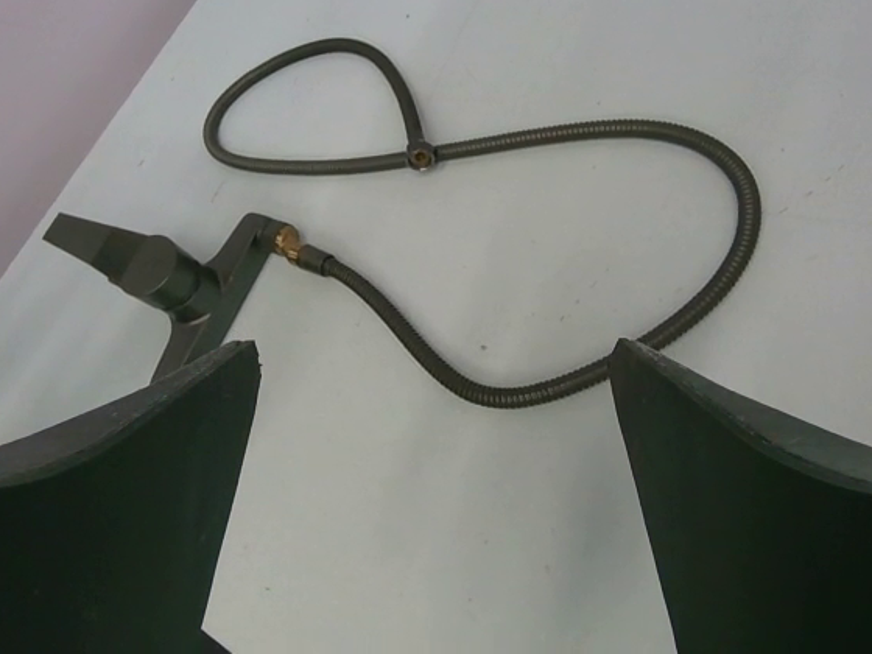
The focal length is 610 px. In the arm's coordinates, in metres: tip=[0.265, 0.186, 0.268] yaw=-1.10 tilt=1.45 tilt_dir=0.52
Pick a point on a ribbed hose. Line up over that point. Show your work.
Ribbed hose: at (564, 385)
Spot straight below the gripper: (602, 526)
Offset right in the image ≈ -0.010 m
Offset up in the image ≈ 0.082 m
Image right, in the arm's axes = (cos(yaw), sin(yaw)) = (cos(-1.10), sin(-1.10)) = (0.454, -0.891)
Image up, in the arm's axes = (-sin(yaw), cos(yaw)) = (0.891, 0.454)
Move = offset right × image right + offset up × image up = -0.010 × (0.454, -0.891) + 0.082 × (0.891, 0.454) = (0.069, 0.046) m
Goal = tip + move = (0.265, 0.186) + (0.069, 0.046) = (0.334, 0.232) m
Length of the move = √(0.069² + 0.046²) = 0.083 m
Lined up before the move (within 0.02 m)? 0.083 ≥ 0.02, so no
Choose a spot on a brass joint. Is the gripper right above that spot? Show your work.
Brass joint: at (287, 245)
Spot straight below the gripper: (602, 526)
Offset right in the image ≈ -0.222 m
Offset up in the image ≈ 0.231 m
Image right, in the arm's axes = (cos(yaw), sin(yaw)) = (cos(-1.10), sin(-1.10)) = (0.454, -0.891)
Image up, in the arm's axes = (-sin(yaw), cos(yaw)) = (0.891, 0.454)
Move = offset right × image right + offset up × image up = -0.222 × (0.454, -0.891) + 0.231 × (0.891, 0.454) = (0.105, 0.303) m
Goal = tip + move = (0.265, 0.186) + (0.105, 0.303) = (0.370, 0.489) m
Length of the move = √(0.105² + 0.303²) = 0.321 m
Lined up (within 0.02 m)? 0.321 ≥ 0.02, so no
